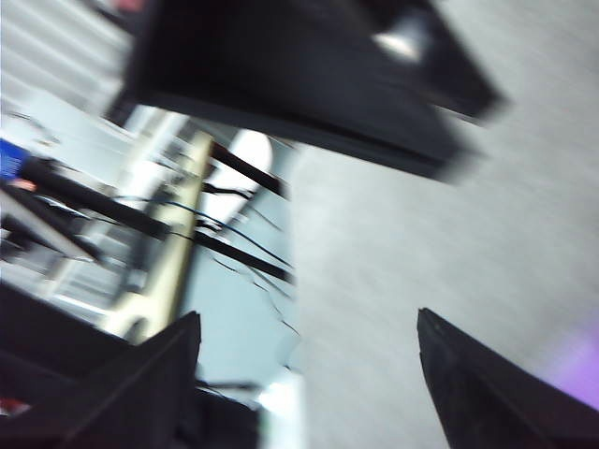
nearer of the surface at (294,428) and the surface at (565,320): the surface at (565,320)
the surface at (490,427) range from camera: 3 inches
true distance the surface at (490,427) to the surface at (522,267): 8 inches
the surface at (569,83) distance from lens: 12 inches
